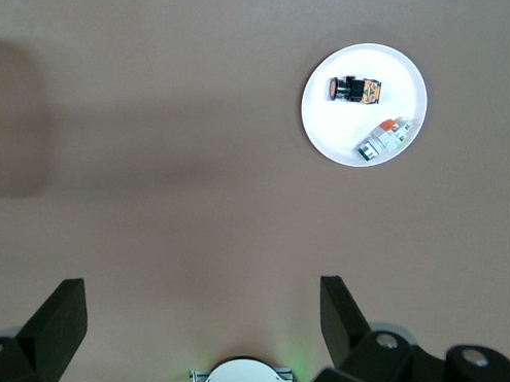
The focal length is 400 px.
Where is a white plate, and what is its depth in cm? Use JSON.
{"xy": [337, 125], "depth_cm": 61.2}
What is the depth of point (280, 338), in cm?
71.1
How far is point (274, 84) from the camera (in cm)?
60.5
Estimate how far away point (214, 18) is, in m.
0.58
